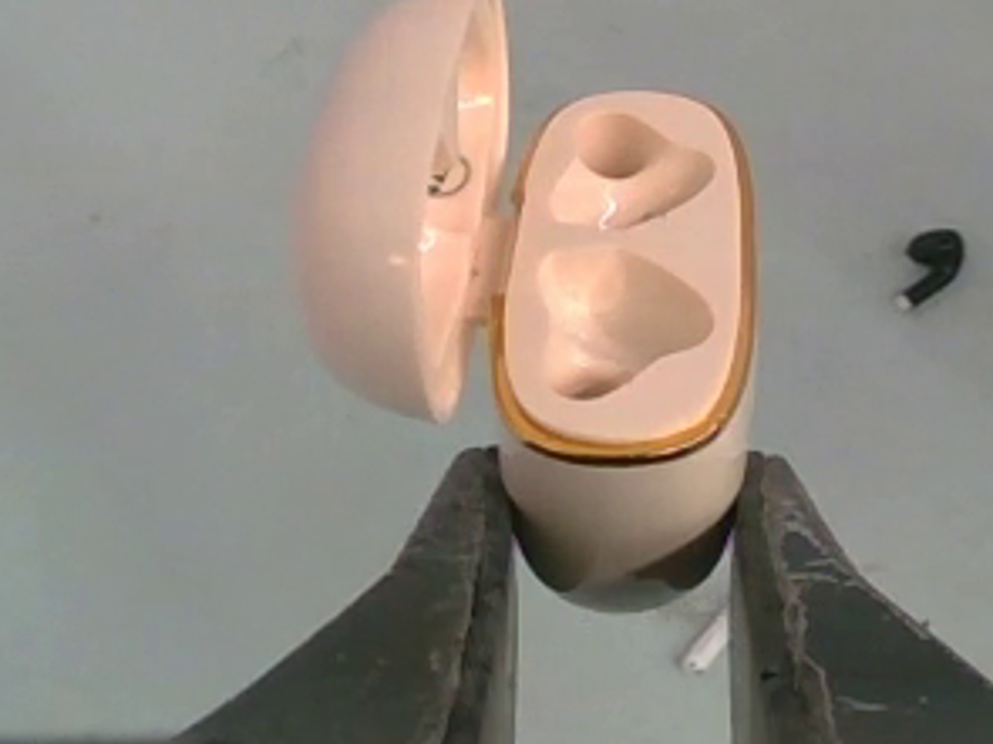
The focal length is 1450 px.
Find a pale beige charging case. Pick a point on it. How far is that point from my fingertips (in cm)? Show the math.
Where the fingertips would meet: pixel (643, 482), depth: about 14.9 cm
Pale beige charging case: pixel (600, 274), depth: about 12.6 cm
Forward = object depth - fingertip depth = 12.6 - 14.9 = -2.3 cm
Right of the fingertips: about -0.3 cm
Down from the fingertips: about -2.1 cm
Straight-line distance = sqrt(forward^2 + right^2 + down^2) = sqrt((-2.3)^2 + (-0.3)^2 + (-2.1)^2) = 3.1 cm
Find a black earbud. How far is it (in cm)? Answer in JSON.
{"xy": [937, 247], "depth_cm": 46.7}
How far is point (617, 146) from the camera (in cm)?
13.8
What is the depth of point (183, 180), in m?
0.49
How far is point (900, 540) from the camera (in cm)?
40.9
